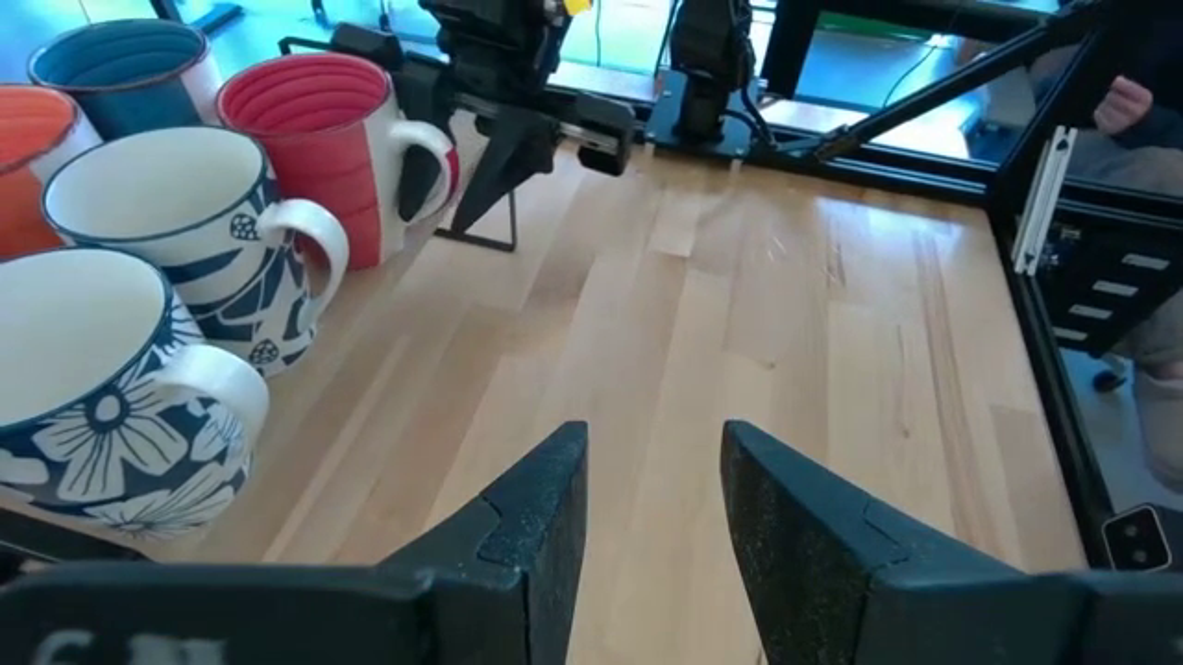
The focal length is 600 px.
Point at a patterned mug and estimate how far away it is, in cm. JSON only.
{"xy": [134, 407], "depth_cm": 19.9}
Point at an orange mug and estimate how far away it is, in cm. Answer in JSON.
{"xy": [47, 132], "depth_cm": 27.7}
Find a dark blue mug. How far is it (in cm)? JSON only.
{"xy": [134, 65], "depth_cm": 34.4}
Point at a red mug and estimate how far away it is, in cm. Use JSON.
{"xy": [309, 102], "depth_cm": 34.4}
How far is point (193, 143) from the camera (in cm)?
27.4
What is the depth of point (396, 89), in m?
0.35
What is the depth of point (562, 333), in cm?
55.1
